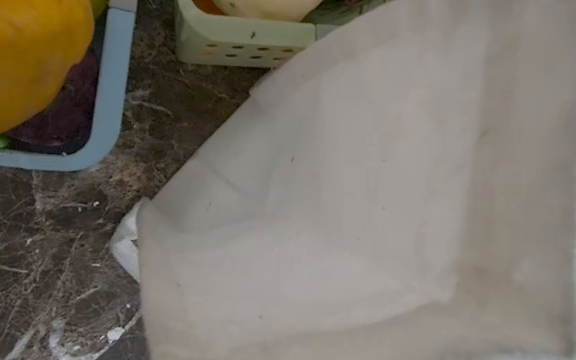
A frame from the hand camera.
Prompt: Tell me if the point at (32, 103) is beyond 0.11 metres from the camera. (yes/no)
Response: yes

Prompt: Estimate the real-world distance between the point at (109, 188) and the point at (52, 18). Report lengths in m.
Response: ~0.122 metres

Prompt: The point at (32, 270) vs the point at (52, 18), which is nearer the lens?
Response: the point at (52, 18)

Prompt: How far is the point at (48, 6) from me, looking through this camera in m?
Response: ~0.158 metres

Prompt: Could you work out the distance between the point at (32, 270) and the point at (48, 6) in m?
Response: ~0.149 metres

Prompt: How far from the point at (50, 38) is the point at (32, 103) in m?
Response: ~0.026 metres

